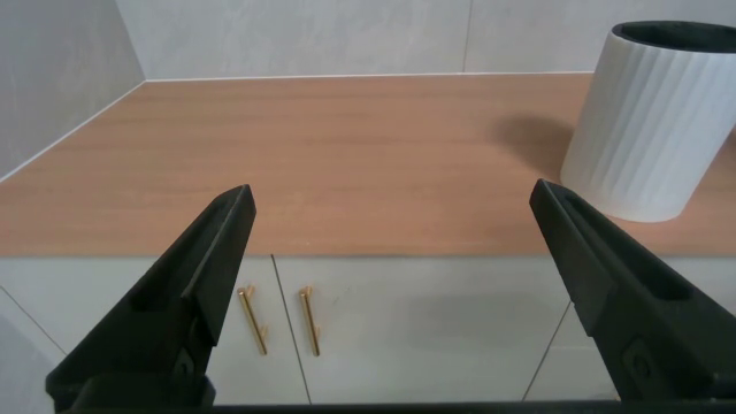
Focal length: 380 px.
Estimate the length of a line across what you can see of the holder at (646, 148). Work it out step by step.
Physical span ≈ 23.1 cm
Endpoints: (623, 218), (690, 22)
Span in pixels = √((690 − 623)² + (218 − 22)²) = 207 px
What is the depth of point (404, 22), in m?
0.824
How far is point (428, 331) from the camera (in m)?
0.562
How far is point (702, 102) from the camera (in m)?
0.357
